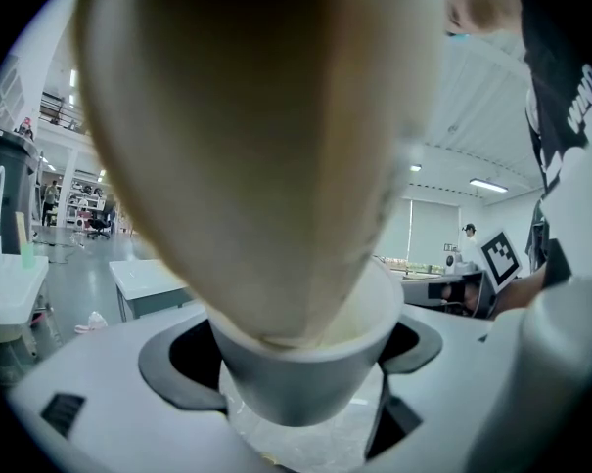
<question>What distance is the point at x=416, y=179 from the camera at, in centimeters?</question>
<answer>Roughly 325.4 centimeters</answer>
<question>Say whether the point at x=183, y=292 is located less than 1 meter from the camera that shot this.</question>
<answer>Yes</answer>
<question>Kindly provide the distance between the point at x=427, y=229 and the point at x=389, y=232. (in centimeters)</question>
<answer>Roughly 116.7 centimeters</answer>
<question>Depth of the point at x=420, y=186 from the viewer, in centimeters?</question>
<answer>Roughly 331.1 centimeters</answer>
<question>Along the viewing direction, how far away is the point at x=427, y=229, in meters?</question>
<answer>Roughly 3.446 meters</answer>
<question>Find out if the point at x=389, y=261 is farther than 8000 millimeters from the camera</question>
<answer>No</answer>
